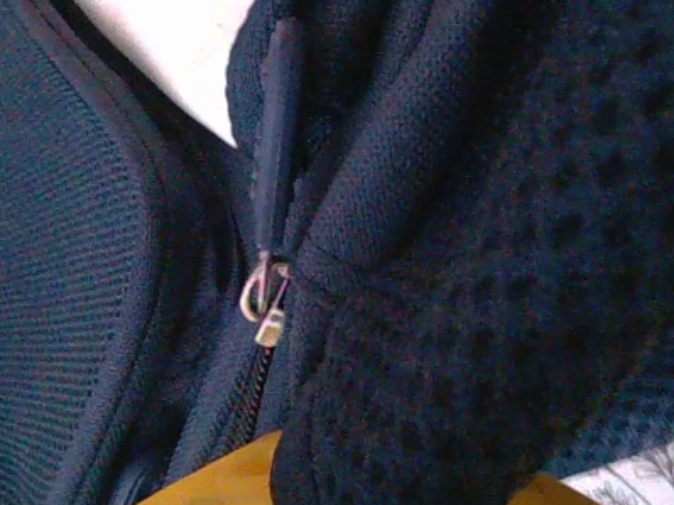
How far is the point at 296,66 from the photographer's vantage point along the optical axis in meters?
0.108

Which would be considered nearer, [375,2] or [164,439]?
[375,2]

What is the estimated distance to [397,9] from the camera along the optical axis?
0.341ft

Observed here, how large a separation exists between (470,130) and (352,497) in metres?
0.054

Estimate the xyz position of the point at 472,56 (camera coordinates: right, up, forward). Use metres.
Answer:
(0.018, 0.026, 0.087)

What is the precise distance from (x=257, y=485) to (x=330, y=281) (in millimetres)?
33

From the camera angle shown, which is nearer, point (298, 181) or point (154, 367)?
point (298, 181)

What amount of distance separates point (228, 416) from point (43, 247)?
0.077 metres

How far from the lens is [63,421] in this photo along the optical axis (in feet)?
0.528

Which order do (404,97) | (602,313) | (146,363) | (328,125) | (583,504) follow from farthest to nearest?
(146,363) → (328,125) → (404,97) → (583,504) → (602,313)

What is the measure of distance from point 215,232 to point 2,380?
88 millimetres

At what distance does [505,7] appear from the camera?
0.085 meters

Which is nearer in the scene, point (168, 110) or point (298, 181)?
point (298, 181)

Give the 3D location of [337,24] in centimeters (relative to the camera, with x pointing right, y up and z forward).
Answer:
(0.0, 3.8, 10.8)

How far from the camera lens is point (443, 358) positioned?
0.199 ft

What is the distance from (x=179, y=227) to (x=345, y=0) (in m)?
0.065

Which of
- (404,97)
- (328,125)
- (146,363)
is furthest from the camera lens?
(146,363)

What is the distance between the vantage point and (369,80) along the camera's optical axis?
0.110 meters

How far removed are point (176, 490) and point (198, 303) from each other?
0.078 m

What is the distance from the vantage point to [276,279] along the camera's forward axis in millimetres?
121

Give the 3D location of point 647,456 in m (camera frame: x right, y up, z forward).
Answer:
(0.066, -0.043, 0.140)

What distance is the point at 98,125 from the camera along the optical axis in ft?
0.516

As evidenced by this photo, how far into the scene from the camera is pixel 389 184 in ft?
0.310
